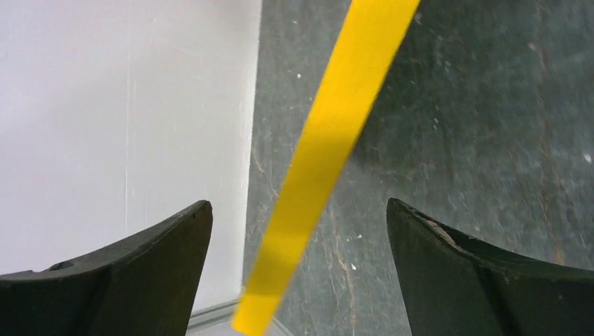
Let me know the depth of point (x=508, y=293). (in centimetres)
6.2 cm

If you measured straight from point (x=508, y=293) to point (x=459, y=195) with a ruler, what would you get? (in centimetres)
28.1 cm

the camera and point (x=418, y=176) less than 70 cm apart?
yes

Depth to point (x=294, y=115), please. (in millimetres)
535 mm

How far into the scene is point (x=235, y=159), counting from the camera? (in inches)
26.4 in

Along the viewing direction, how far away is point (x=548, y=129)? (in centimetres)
25.6 cm

